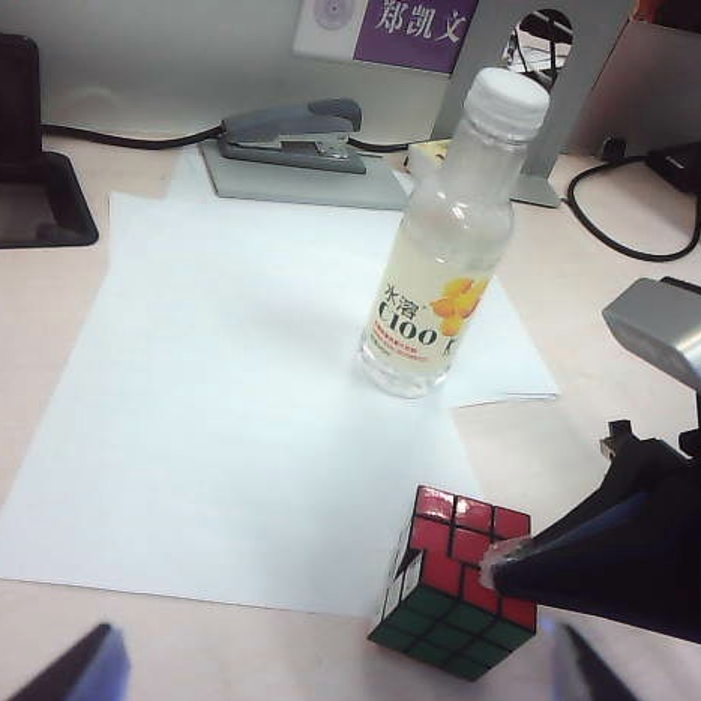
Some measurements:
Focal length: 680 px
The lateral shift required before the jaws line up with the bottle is four centimetres right.
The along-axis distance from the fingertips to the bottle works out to thirty centimetres.
